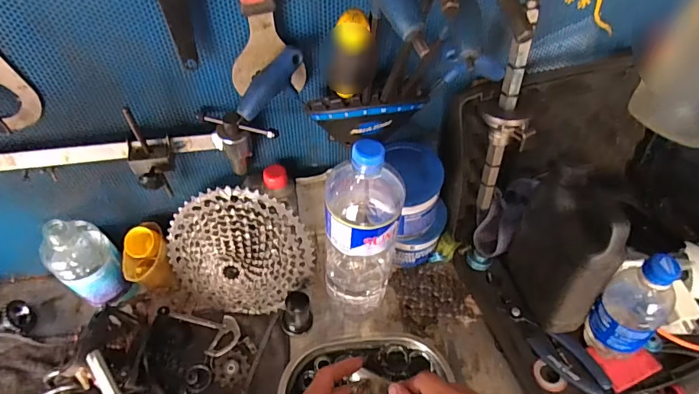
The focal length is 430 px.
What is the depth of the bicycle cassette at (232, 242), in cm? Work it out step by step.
Opposite edges: (167, 250), (315, 250)
Actual span: about 19.7 cm
Span in the image = 315 - 167 = 148 px
Depth = focal length * actual span / span in the image = 430 * 19.7 / 148 = 57.2 cm
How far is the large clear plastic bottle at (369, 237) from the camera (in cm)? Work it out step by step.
Opposite edges: (364, 139), (364, 314)
Actual span: about 21.7 cm
Span in the image = 314 - 139 = 175 px
Depth = focal length * actual span / span in the image = 430 * 21.7 / 175 = 53.3 cm
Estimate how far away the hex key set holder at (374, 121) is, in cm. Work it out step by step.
Opposite edges: (306, 112), (428, 100)
Actual span: about 14.4 cm
Span in the image = sqrt((428 - 306)^2 + (112 - 100)^2) = 123 px
Depth = focal length * actual span / span in the image = 430 * 14.4 / 123 = 50.3 cm
